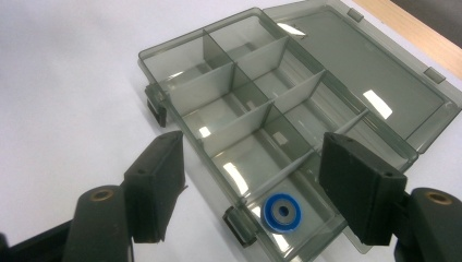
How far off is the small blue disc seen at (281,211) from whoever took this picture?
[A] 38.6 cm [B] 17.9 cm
B
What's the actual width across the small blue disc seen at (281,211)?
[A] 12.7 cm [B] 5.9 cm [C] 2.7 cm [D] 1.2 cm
C
